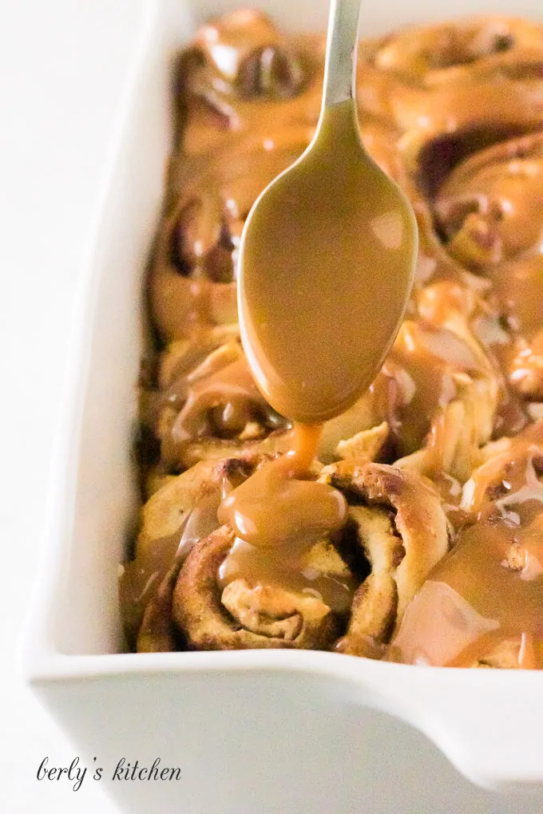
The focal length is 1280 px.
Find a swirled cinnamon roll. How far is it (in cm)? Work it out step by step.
Pixel: (208, 404)
Edge pixels: (174, 341), (238, 452)
Size in the image = sqrt((238 - 174)**2 + (452 - 341)**2) = 128 px
True size ~ 3.3 cm
Depth = focal length * true size / size in the image = 1280 * 3.3 / 128 = 33.0 cm
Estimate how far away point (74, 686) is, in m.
0.253
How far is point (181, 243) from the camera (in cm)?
36.9
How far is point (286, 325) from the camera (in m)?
0.314
